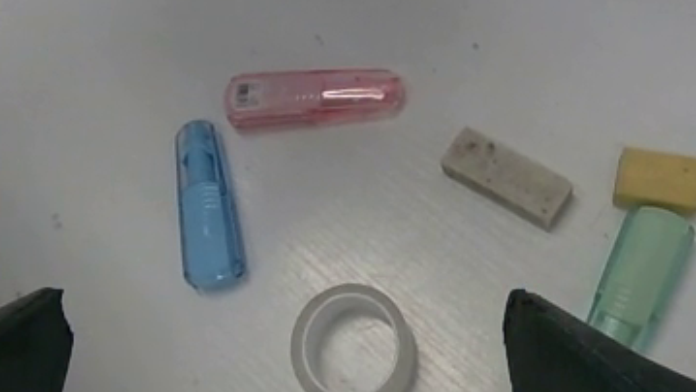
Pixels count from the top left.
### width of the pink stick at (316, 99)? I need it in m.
0.025m

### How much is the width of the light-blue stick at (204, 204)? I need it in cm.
2.6cm

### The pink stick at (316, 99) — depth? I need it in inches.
14.1in

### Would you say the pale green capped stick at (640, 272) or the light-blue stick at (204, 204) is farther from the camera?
the light-blue stick

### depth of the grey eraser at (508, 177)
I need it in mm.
325mm

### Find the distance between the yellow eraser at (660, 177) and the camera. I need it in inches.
12.1in

